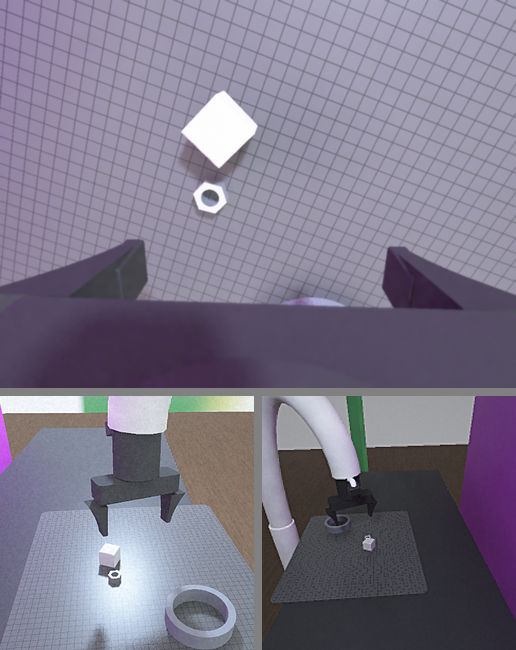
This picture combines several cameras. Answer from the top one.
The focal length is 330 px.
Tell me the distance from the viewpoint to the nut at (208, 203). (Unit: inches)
About 8.9 in.
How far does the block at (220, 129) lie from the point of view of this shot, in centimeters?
About 18.4 cm.
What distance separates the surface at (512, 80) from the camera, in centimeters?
About 19.2 cm.
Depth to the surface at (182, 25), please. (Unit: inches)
About 7.6 in.
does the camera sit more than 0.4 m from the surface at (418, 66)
Nope.
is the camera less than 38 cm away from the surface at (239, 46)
Yep.
